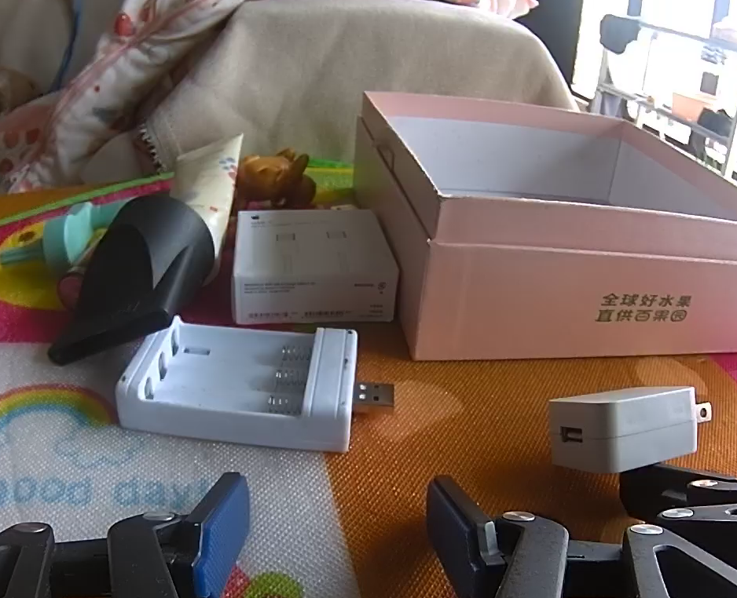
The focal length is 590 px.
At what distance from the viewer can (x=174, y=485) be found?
16.7cm

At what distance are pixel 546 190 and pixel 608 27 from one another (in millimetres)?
2491

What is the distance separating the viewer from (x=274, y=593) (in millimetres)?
138

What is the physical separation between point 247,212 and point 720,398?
24.3 centimetres

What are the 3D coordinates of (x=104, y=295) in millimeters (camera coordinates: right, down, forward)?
(-98, -3, 204)

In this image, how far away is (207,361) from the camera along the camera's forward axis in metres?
0.21

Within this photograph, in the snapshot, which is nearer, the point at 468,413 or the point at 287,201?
the point at 468,413

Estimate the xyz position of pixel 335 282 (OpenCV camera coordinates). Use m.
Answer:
(-0.014, -0.007, 0.244)

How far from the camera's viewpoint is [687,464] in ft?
0.62

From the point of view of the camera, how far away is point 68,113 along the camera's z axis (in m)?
0.43

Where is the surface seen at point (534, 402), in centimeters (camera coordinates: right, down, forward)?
(6.4, 3.9, 21.6)

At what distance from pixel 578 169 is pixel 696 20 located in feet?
8.82

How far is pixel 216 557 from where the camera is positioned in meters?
0.10

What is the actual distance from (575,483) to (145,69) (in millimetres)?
445

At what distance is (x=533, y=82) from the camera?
45.9cm

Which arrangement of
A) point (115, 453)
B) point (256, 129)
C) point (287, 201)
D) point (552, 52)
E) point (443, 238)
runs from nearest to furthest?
point (115, 453)
point (443, 238)
point (287, 201)
point (256, 129)
point (552, 52)

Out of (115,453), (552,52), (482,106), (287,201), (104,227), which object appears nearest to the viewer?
(115,453)

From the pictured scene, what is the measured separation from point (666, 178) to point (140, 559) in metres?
0.38

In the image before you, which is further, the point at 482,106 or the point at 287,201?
the point at 482,106

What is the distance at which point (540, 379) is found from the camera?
0.23 meters

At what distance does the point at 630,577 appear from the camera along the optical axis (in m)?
0.08

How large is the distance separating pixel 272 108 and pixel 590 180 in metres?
0.25

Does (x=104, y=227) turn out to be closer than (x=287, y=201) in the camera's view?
Yes
